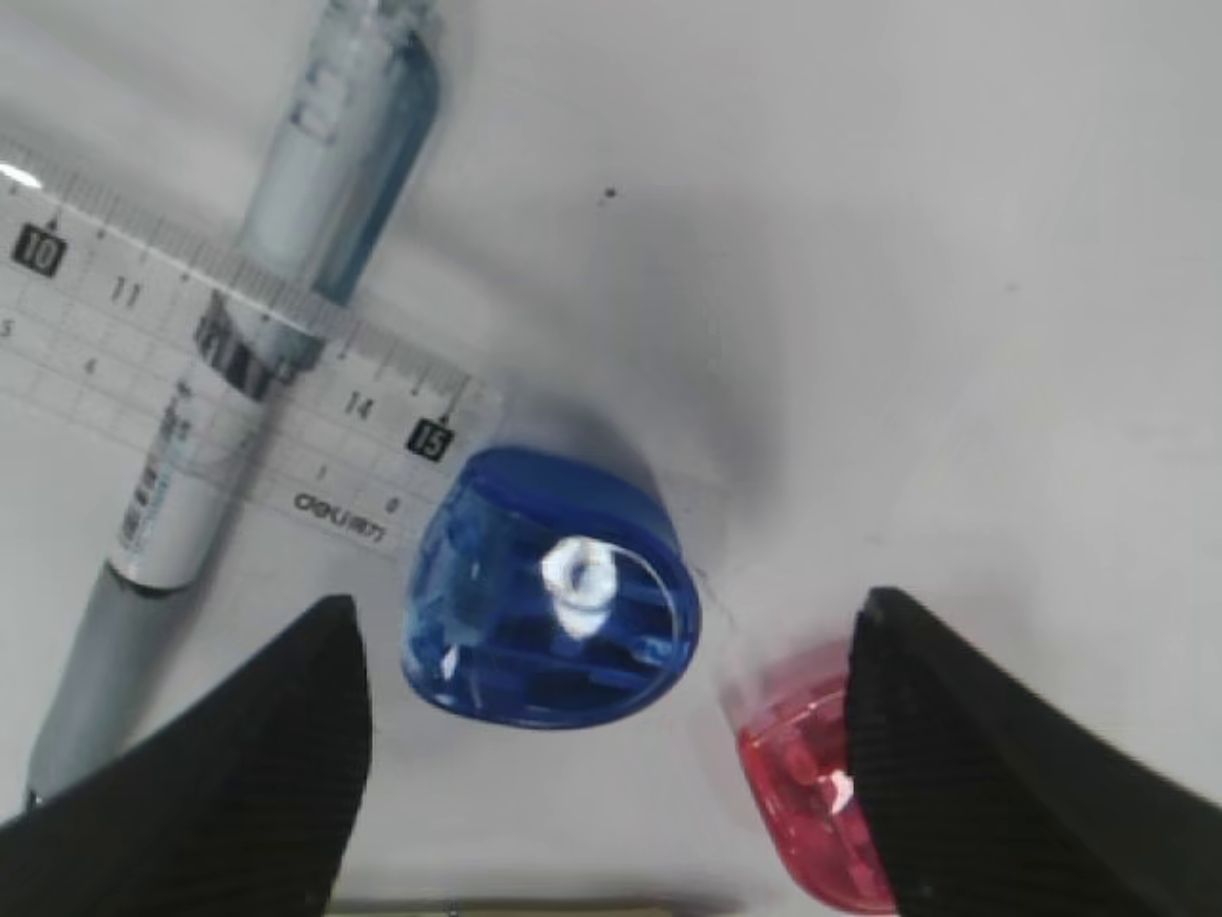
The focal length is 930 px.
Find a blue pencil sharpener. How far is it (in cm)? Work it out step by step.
Pixel: (554, 606)
Endpoints: (417, 564), (697, 628)
Apparent size = sqrt((697 - 417)^2 + (628 - 564)^2) = 287 px
Actual size ≈ 4.0 cm
Distance = focal length * actual size / apparent size = 930 * 4.0 / 287 = 13.0 cm
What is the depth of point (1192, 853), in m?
0.066
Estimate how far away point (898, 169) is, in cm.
12.9
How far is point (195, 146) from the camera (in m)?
0.117
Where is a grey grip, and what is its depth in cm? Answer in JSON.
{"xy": [125, 635], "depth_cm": 13.1}
